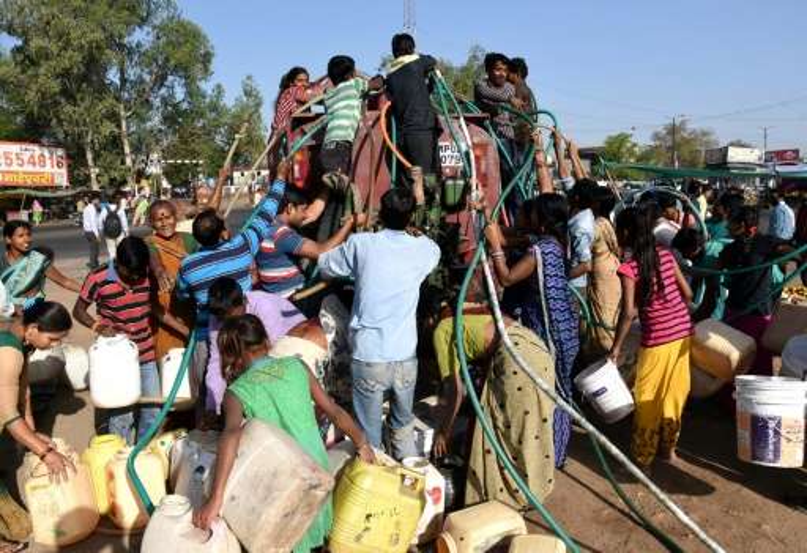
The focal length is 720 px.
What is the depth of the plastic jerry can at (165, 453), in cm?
449.2
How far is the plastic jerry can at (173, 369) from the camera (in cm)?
490.2
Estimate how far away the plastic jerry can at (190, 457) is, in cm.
419.1
